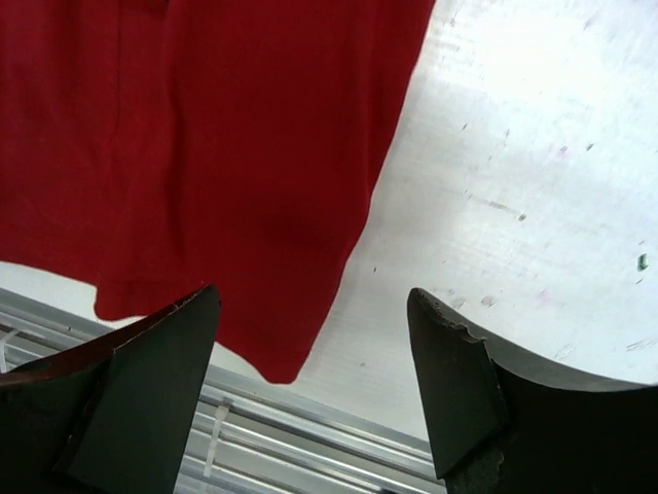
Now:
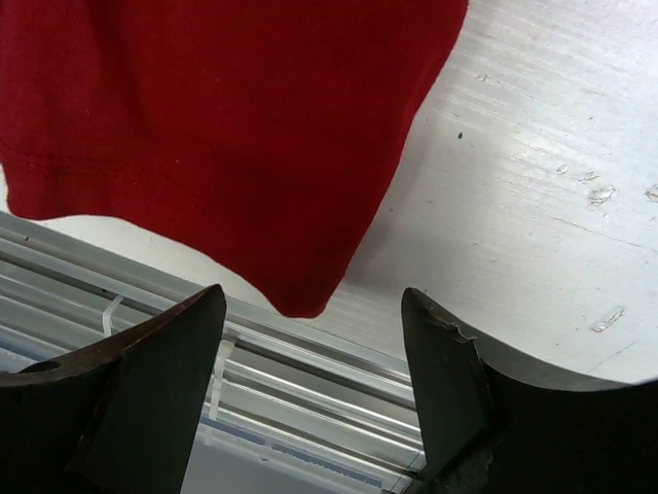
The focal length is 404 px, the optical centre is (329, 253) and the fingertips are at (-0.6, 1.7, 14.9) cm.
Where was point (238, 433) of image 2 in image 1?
[227, 488]
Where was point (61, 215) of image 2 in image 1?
[124, 317]
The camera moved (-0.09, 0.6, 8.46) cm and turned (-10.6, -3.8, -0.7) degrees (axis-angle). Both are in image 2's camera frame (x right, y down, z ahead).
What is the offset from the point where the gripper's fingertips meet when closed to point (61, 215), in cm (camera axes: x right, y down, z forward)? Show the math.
In image 1: (124, 317)
Lens distortion: small
With the camera's turn undone = (124, 317) rotated by (10.6, 3.8, 0.7) degrees = (158, 239)
Parallax in x = 158 - 61 = 97 px
Pixels from centre = 158 - 329 = -171 px
Depth = (focal length * move right - pixels from centre * move ahead) / parallax = (404 * (-0.09) - (-171) * 8.46) / 97 = (-36.36 - (-1446.66)) / 97 = 1410.3 / 97 = 14.5 cm
Right of the camera ≈ -9.8 cm
Down from the camera ≈ -1.4 cm
From the fingertips = (right, down, depth) - fingertips = (-9.8, -1.4, 14.5) - (-0.6, 1.7, 14.9) = (-9.2, -3.1, -0.4) cm
Would the fingertips close on that exact spot? no
